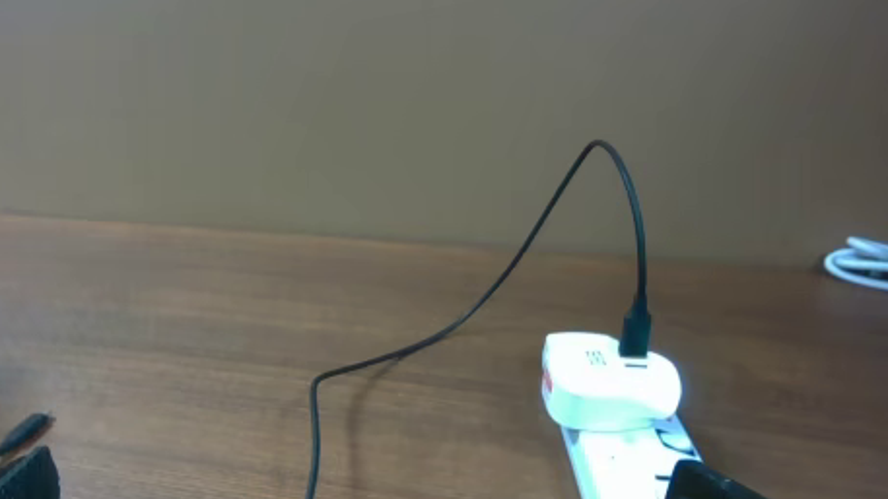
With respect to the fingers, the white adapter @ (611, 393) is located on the right.
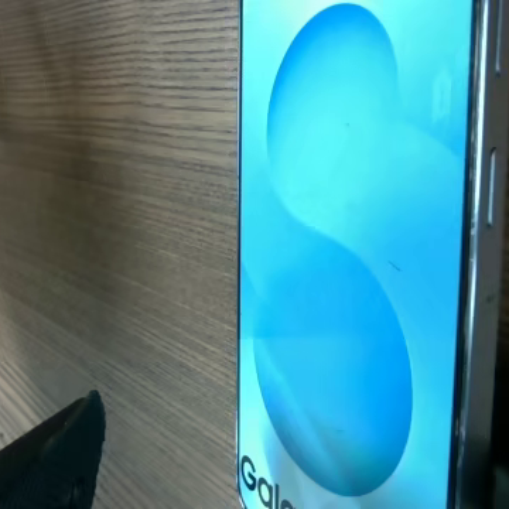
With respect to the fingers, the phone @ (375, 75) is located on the right.
